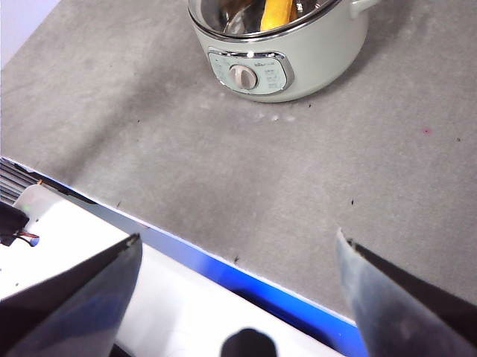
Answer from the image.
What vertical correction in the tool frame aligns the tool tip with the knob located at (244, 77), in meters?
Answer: The gripper should go 0.035 meters up.
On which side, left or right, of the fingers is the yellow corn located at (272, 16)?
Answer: Right, as far as I can tell.
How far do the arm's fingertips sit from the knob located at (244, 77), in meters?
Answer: Roughly 0.351 meters.
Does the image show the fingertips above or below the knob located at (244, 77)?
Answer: In the image, the fingertips are below the knob located at (244, 77).
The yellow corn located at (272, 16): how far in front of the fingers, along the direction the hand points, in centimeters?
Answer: 43.0 centimeters from the fingertips.
